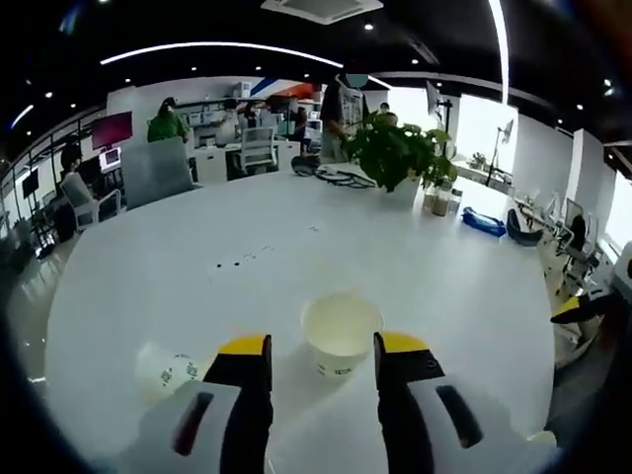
Depth reading at the upright cup at (341, 336)?
about 16.7 cm
The spot at (353, 313) and the spot at (437, 222): which is further from the camera?
the spot at (437, 222)
Could you estimate how far the spot at (275, 401) is from the camera?
about 16.0 cm
